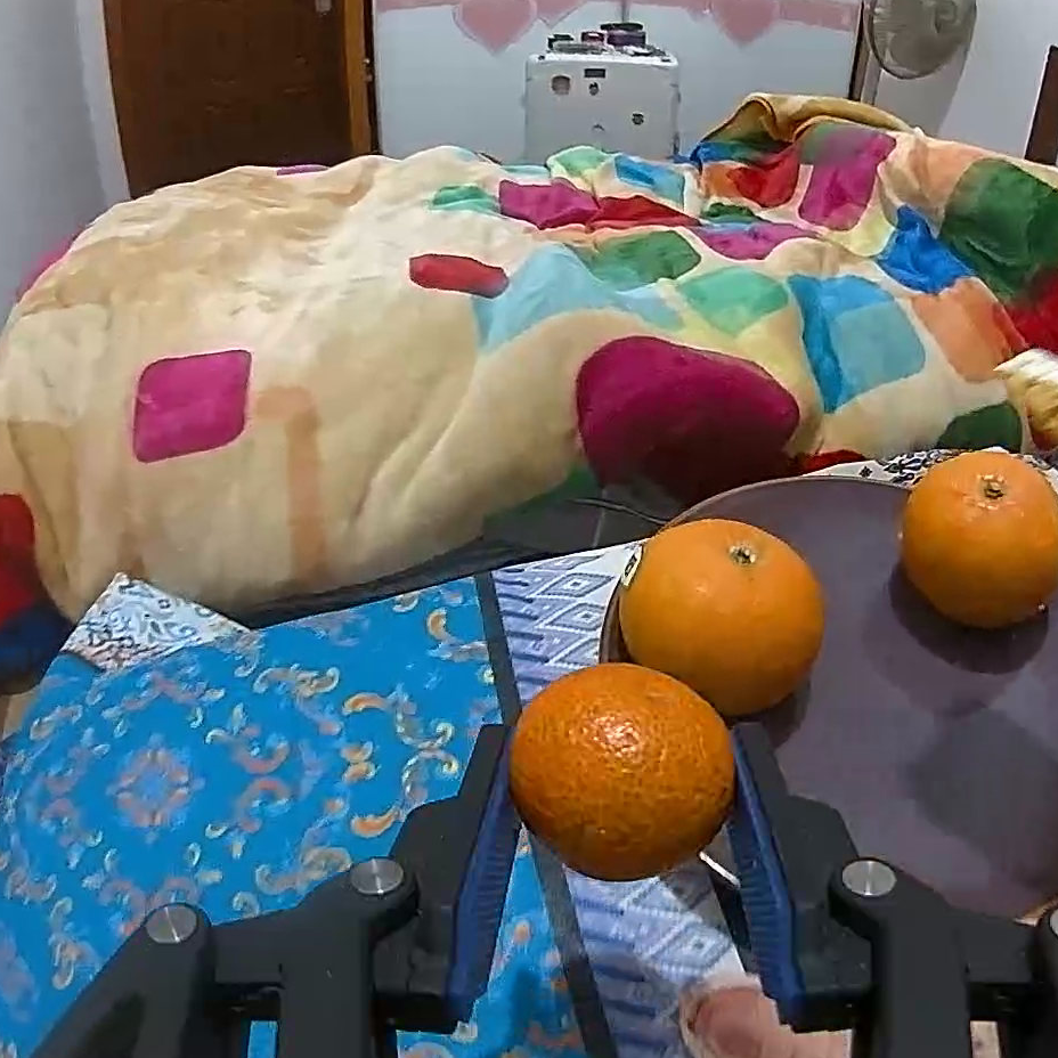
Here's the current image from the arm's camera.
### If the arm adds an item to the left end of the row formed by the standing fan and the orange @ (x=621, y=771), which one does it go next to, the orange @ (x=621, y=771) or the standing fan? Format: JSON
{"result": "the orange"}

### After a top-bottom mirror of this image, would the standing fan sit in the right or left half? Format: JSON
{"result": "right"}

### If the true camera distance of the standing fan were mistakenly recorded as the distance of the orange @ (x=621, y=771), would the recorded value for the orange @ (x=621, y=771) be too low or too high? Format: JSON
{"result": "too high"}

